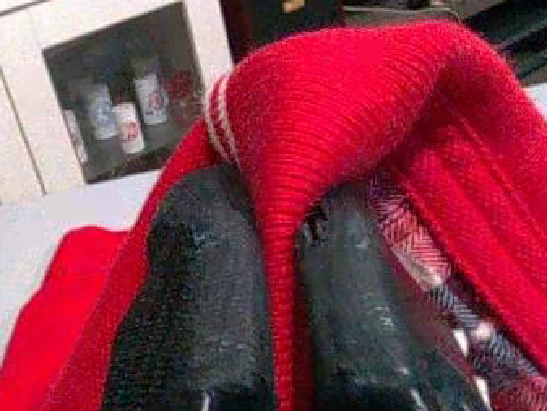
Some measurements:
The camera sees the spot at (346, 211) at a depth of 7.6 cm.
Checking the spot at (473, 267) against the spot at (161, 83), the one with less depth is the spot at (473, 267).
Out of the white cabinet seen at (8, 112) and the spot at (529, 122), closest to the camera is the spot at (529, 122).
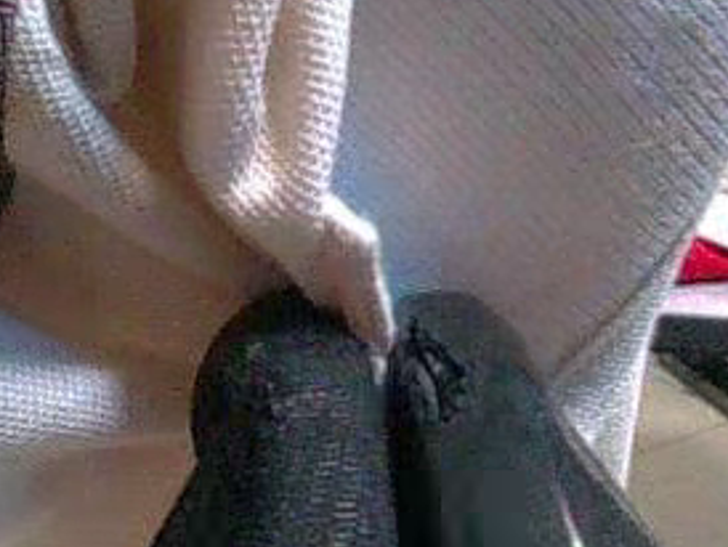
The camera sees the spot at (572, 51) at a depth of 8.5 cm.
Checking the spot at (391, 463) against the spot at (123, 354), the one with less depth is the spot at (391, 463).
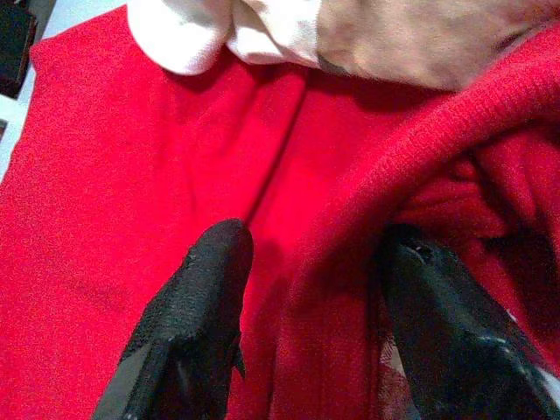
The camera sees the red sweater seen at (105, 175) at a depth of 20.7 cm.
Checking the spot at (66, 232) against the spot at (393, 406), the one with less depth is the spot at (393, 406).
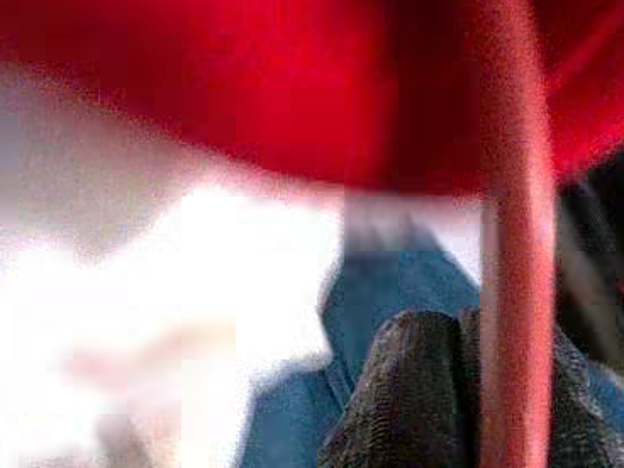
The camera sees the spot at (472, 463) at a depth of 6.2 cm.
